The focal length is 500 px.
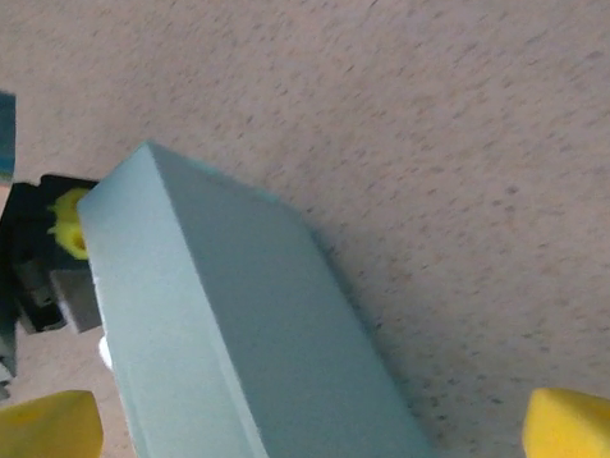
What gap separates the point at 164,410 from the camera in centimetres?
14.7

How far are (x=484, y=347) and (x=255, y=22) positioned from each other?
0.251 m

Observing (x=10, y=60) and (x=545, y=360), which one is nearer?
(x=545, y=360)

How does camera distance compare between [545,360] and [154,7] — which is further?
[154,7]

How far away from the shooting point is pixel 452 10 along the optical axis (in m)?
0.265

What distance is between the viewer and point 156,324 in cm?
15.9

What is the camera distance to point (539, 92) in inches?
9.25

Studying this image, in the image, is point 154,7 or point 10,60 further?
point 10,60

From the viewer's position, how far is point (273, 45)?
32.6 cm

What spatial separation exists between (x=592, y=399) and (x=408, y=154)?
0.633ft

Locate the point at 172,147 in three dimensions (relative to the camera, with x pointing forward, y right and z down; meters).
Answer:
(0.360, -0.096, -0.058)

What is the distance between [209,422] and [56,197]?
0.133 m

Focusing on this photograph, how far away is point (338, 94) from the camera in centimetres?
29.3

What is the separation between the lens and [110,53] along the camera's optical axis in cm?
41.9

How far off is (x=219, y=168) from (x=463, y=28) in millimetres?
170

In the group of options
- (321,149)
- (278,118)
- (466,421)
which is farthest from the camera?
(278,118)

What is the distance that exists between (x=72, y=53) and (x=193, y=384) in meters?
0.410

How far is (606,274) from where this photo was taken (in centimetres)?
20.8

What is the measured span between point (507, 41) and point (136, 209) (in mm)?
194

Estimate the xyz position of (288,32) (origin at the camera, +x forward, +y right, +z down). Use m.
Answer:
(0.321, -0.011, -0.126)

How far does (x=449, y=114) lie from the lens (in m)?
0.256

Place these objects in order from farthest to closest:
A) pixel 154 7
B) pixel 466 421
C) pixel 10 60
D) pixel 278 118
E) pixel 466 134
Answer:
pixel 10 60, pixel 154 7, pixel 278 118, pixel 466 134, pixel 466 421

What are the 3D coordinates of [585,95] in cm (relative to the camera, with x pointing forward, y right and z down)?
(22.4, 12.6, -6.0)
